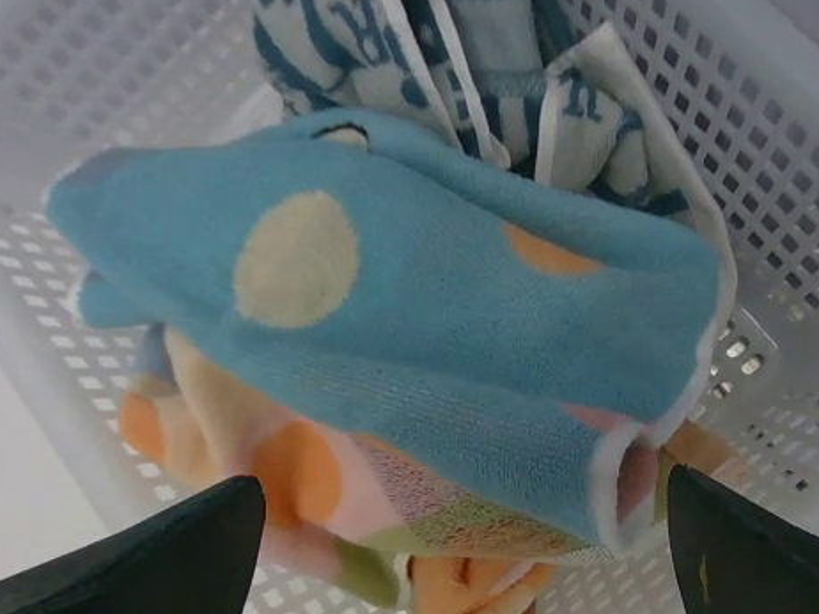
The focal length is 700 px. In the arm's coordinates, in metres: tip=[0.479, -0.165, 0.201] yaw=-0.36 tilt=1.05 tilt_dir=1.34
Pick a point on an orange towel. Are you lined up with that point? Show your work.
Orange towel: at (298, 481)
Spot straight below the gripper: (480, 488)
Gap right in the picture ≈ -0.072 m
Gap up in the picture ≈ 0.005 m
Picture right, in the arm's axes = (cos(yaw), sin(yaw)) = (cos(-0.36), sin(-0.36)) = (0.936, -0.352)
Picture up, in the arm's axes = (-sin(yaw), cos(yaw)) = (0.352, 0.936)
Move = gap right × picture right + gap up × picture up = -0.072 × (0.936, -0.352) + 0.005 × (0.352, 0.936) = (-0.066, 0.030) m
Goal = tip + move = (0.479, -0.165) + (-0.066, 0.030) = (0.413, -0.135) m
Length of the move = √((-0.066)² + 0.030²) = 0.072 m
Lined up (within 0.02 m)? 0.072 ≥ 0.02, so no
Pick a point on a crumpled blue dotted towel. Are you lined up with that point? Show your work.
Crumpled blue dotted towel: at (449, 322)
Spot straight below the gripper: (480, 488)
Gap right in the picture ≈ -0.010 m
Gap up in the picture ≈ 0.046 m
Picture right, in the arm's axes = (cos(yaw), sin(yaw)) = (cos(-0.36), sin(-0.36)) = (0.936, -0.352)
Picture up, in the arm's axes = (-sin(yaw), cos(yaw)) = (0.352, 0.936)
Move = gap right × picture right + gap up × picture up = -0.010 × (0.936, -0.352) + 0.046 × (0.352, 0.936) = (0.007, 0.047) m
Goal = tip + move = (0.479, -0.165) + (0.007, 0.047) = (0.486, -0.118) m
Length of the move = √(0.007² + 0.047²) = 0.048 m
Lined up (within 0.02 m)? 0.048 ≥ 0.02, so no
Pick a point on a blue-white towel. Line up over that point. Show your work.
Blue-white towel: at (449, 38)
Spot straight below the gripper: (480, 488)
Gap right in the picture ≈ -0.022 m
Gap up in the picture ≈ 0.166 m
Picture right, in the arm's axes = (cos(yaw), sin(yaw)) = (cos(-0.36), sin(-0.36)) = (0.936, -0.352)
Picture up, in the arm's axes = (-sin(yaw), cos(yaw)) = (0.352, 0.936)
Move = gap right × picture right + gap up × picture up = -0.022 × (0.936, -0.352) + 0.166 × (0.352, 0.936) = (0.038, 0.163) m
Goal = tip + move = (0.479, -0.165) + (0.038, 0.163) = (0.517, -0.002) m
Length of the move = √(0.038² + 0.163²) = 0.167 m
Lined up before moving (within 0.02 m)? 0.167 ≥ 0.02, so no
